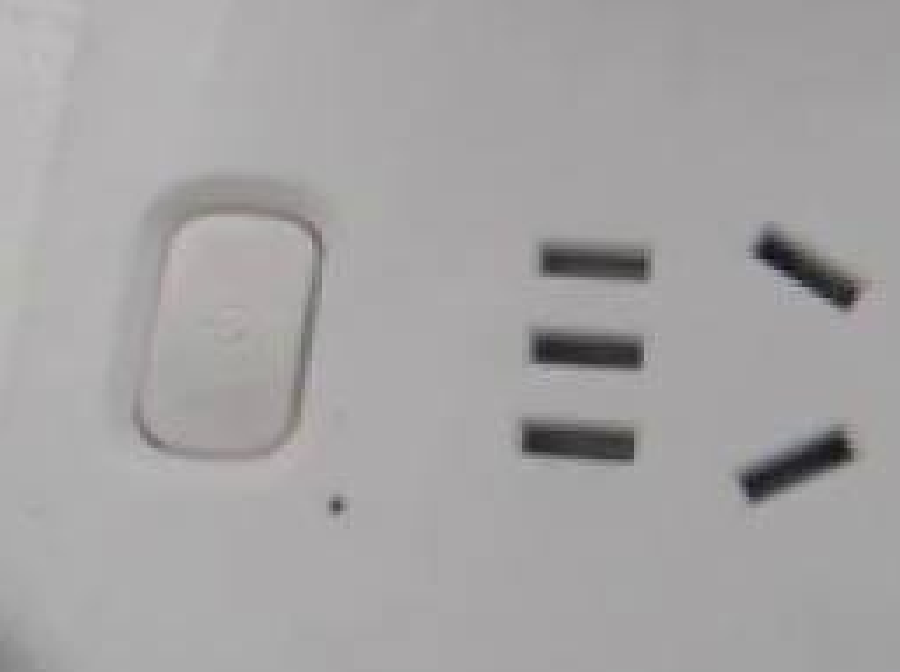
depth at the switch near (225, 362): 117 mm.
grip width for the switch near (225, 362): 11 mm.
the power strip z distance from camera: 112 mm.
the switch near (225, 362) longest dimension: 17 mm.
